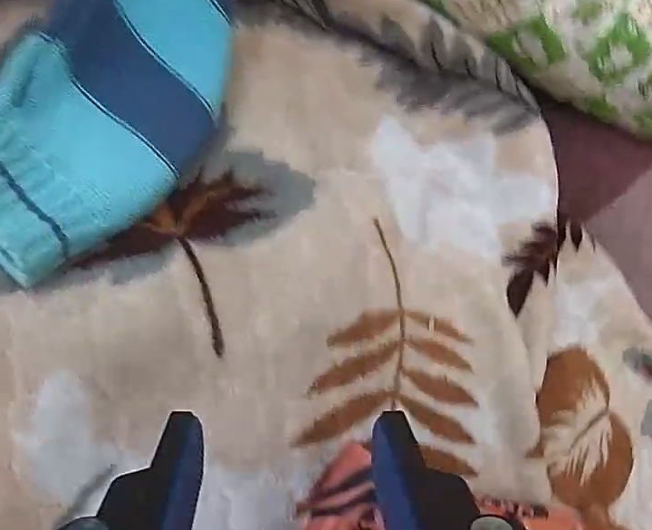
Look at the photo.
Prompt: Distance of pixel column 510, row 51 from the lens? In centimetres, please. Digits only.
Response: 30.0

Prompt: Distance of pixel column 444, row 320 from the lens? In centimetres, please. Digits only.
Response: 27.4

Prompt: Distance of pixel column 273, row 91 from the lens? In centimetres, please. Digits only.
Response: 25.4

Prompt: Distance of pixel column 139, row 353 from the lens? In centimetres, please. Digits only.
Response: 17.1

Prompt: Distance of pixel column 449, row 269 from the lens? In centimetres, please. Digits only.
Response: 29.0

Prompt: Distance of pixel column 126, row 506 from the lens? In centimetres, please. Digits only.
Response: 8.3

